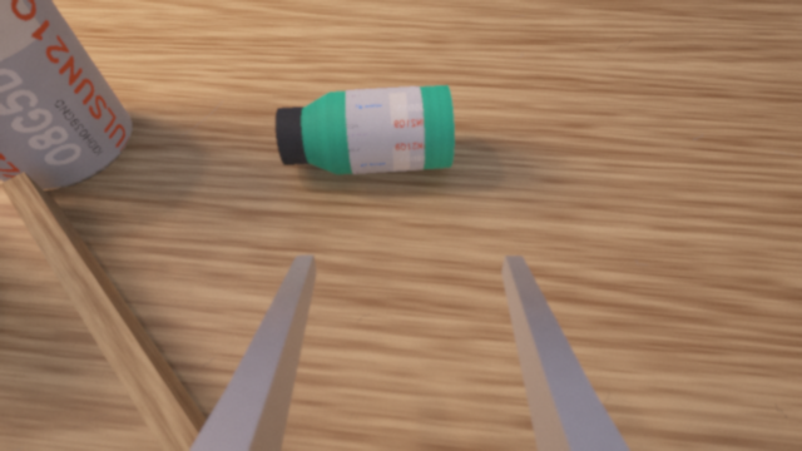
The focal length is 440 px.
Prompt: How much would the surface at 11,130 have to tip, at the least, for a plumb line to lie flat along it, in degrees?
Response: 0

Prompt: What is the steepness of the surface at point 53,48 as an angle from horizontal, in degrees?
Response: 90

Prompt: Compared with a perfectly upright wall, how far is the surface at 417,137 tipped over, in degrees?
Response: 32

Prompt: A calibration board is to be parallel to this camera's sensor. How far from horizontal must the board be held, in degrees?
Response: 35

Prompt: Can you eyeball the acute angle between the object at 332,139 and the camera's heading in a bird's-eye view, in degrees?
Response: 87

